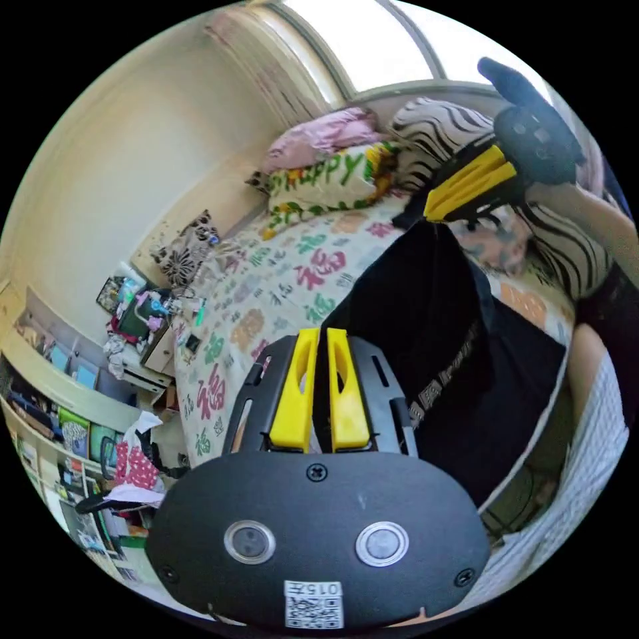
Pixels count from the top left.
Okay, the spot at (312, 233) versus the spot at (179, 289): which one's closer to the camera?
The nearer one is the spot at (312, 233).

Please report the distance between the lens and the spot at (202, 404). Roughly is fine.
That's 66 centimetres.

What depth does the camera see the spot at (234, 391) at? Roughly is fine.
Maybe 60 centimetres.

